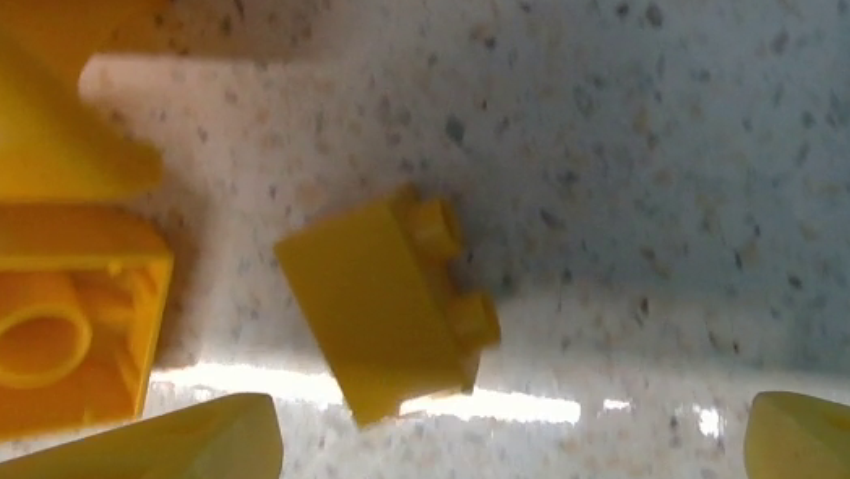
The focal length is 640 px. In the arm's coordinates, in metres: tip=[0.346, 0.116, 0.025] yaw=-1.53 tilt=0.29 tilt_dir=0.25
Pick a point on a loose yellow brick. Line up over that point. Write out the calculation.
Loose yellow brick: pixel (388, 304)
Where the gripper would land: (516, 373)
Offset right in the picture ≈ -0.017 m
Offset up in the picture ≈ 0.018 m
Picture right, in the arm's axes = (cos(yaw), sin(yaw)) = (cos(-1.53), sin(-1.53)) = (0.041, -0.999)
Picture up, in the arm's axes = (-sin(yaw), cos(yaw)) = (0.999, 0.041)
Move = offset right × picture right + offset up × picture up = -0.017 × (0.041, -0.999) + 0.018 × (0.999, 0.041) = (0.017, 0.018) m
Goal = tip + move = (0.346, 0.116) + (0.017, 0.018) = (0.363, 0.134) m
Distance to move = √(0.017² + 0.018²) = 0.025 m
Lined up already (within 0.02 m)? 0.025 ≥ 0.02, so no
